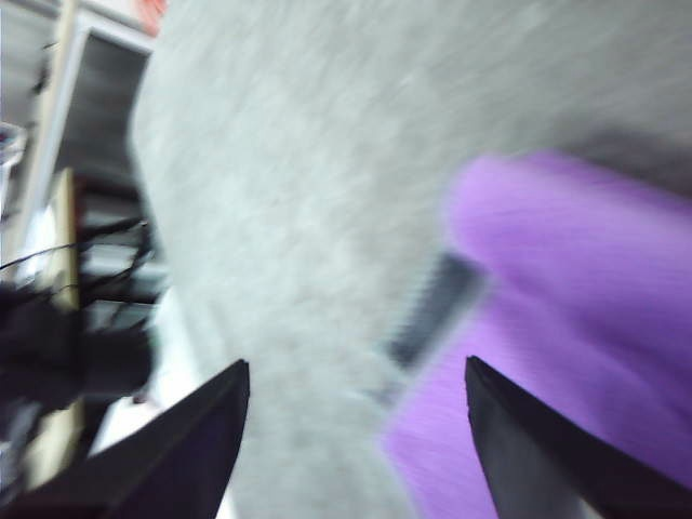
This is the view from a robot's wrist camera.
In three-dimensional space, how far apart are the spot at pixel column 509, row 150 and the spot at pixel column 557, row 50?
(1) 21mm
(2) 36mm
(2) 36mm

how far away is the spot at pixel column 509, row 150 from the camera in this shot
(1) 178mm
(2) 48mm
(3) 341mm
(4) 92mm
(1) 178mm

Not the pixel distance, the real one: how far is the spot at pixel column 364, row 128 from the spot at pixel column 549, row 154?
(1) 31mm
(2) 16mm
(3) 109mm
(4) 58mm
(3) 109mm

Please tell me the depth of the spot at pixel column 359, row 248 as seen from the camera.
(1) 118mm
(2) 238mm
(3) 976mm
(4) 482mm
(2) 238mm

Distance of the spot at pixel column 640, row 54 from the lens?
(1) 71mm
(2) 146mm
(2) 146mm

